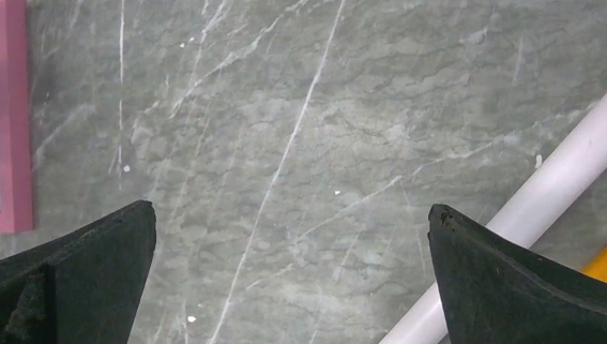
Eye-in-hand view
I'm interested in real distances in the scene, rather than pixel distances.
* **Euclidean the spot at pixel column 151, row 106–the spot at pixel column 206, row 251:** 0.13 m
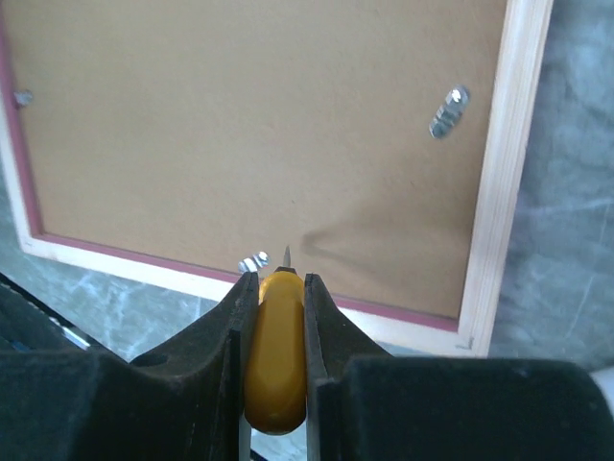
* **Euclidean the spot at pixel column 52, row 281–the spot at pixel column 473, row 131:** 0.35 m
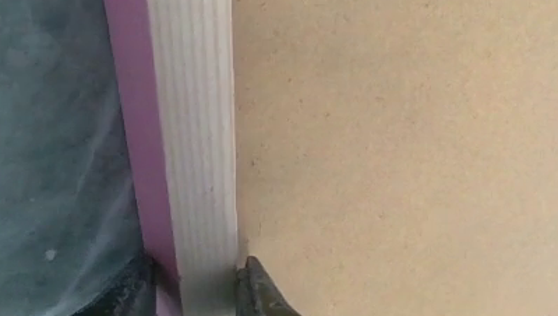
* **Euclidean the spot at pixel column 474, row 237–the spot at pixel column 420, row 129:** 0.08 m
